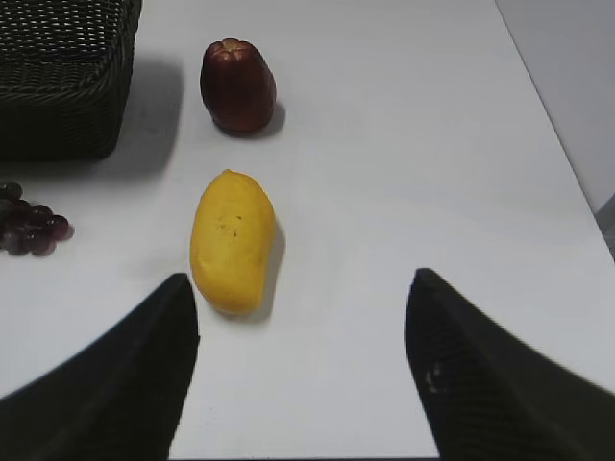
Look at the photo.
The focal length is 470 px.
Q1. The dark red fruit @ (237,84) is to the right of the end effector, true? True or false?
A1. false

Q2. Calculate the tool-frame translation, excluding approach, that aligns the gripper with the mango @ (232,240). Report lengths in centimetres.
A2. left 5.0, down 9.0

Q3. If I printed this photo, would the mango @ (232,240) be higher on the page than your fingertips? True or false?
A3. true

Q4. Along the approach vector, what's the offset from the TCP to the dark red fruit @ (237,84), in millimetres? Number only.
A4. 362

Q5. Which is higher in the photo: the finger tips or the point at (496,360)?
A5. the finger tips

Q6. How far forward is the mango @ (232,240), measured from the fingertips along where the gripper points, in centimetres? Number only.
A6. 21.1

